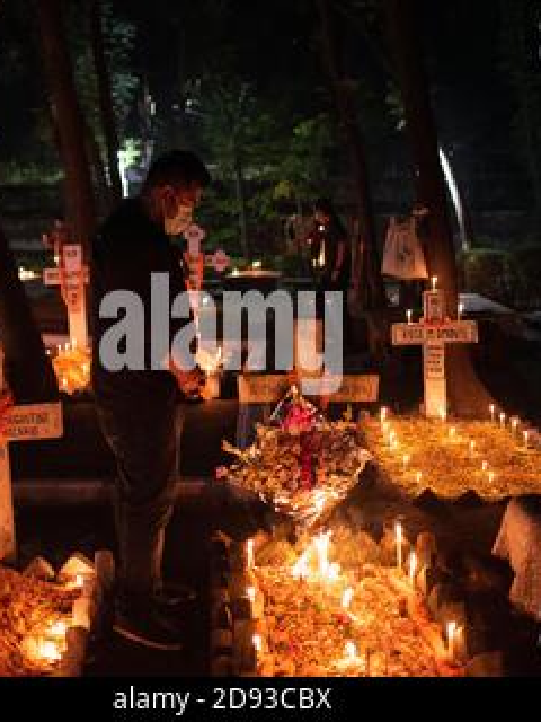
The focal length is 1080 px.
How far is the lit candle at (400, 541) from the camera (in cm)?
624.6
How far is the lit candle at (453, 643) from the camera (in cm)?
503.5
